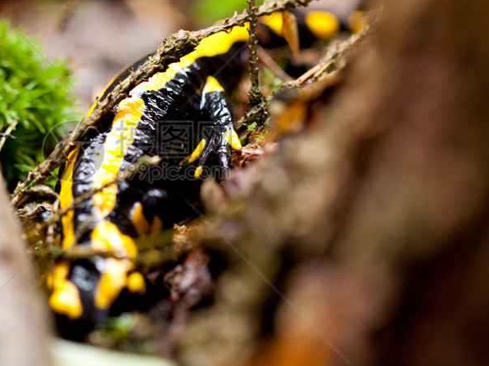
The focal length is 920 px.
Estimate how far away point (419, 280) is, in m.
0.16
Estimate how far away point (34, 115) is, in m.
0.28
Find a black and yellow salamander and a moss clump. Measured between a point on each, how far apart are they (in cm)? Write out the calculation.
Black and yellow salamander: pixel (159, 188), depth ≈ 27.3 cm
Moss clump: pixel (20, 94), depth ≈ 28.0 cm
Difference in the image plane ≈ 5.1 cm
Depth difference = 28.0 - 27.3 = 0.7 cm
Total distance = √(difference in the image plane² + depth difference²) = √(5.1² + 0.7²) = 5.1 cm
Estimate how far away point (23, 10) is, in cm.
36.4
